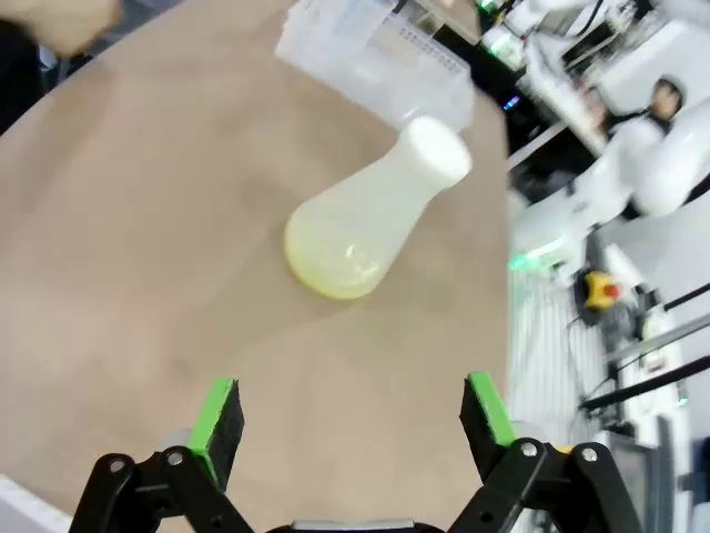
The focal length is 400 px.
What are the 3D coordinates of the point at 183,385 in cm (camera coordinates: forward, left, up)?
(26.9, 12.2, -8.2)

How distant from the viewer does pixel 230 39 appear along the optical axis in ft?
1.506

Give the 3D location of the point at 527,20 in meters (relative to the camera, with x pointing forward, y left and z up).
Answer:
(1.402, -0.777, 1.114)

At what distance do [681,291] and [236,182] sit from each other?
9.150 feet

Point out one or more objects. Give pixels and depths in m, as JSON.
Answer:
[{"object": "flask", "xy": [373, 212], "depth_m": 0.290}]

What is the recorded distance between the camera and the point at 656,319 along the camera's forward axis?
1.061 metres

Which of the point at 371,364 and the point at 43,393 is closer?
the point at 43,393

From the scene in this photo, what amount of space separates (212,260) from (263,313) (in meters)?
0.062

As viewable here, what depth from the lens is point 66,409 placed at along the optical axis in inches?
8.50

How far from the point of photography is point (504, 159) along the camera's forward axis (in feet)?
2.274

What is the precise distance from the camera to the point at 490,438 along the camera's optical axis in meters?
0.105

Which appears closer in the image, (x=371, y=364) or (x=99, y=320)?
(x=99, y=320)

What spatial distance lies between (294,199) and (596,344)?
0.846 metres

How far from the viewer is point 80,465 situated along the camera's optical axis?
205mm

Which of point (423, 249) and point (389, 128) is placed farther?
point (389, 128)

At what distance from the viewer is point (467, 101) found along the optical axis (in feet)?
1.815

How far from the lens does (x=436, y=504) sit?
1.068 feet

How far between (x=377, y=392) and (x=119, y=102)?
38.1 cm
